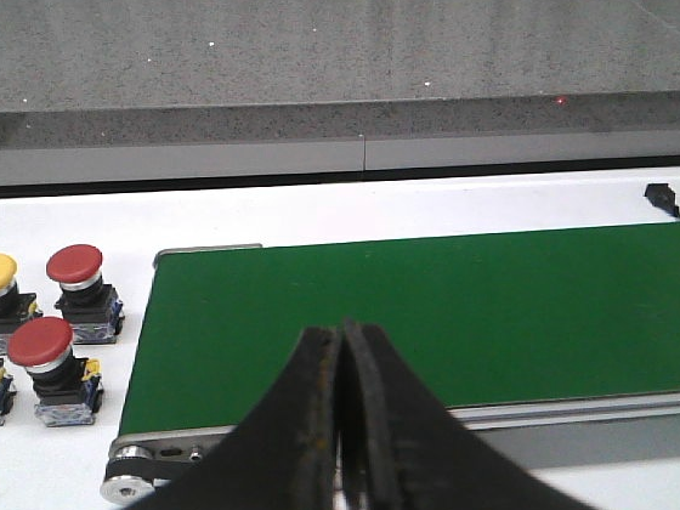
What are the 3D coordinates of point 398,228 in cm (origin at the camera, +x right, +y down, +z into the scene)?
(5.7, -2.5, 57.2)

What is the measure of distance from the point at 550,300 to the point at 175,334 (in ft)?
0.811

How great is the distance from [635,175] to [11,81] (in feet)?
2.144

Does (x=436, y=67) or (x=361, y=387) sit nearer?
(x=361, y=387)

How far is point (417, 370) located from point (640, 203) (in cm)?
37.0

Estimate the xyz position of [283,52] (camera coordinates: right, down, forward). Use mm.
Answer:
(-63, -225, 653)

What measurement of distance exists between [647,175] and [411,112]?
26.9 centimetres

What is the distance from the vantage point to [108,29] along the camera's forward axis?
704mm

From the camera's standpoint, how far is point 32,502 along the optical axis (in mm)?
369

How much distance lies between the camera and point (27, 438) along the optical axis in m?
0.401

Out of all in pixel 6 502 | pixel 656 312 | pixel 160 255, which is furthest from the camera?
pixel 160 255

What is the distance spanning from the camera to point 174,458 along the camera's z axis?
33.3 centimetres

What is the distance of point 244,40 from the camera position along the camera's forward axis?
0.681m

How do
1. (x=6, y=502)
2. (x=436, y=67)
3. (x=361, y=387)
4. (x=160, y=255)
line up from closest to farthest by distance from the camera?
(x=361, y=387) → (x=6, y=502) → (x=160, y=255) → (x=436, y=67)

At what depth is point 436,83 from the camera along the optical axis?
1.950 ft

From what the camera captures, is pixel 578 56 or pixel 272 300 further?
pixel 578 56

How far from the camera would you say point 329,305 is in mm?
401

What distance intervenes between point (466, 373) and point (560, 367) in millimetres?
56

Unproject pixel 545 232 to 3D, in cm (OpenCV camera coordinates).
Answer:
(15.7, -1.7, 45.6)

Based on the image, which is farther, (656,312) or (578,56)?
(578,56)

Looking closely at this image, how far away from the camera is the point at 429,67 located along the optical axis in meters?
0.625

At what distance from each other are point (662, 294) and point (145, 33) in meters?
0.606

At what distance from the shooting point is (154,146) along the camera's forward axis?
1.933ft
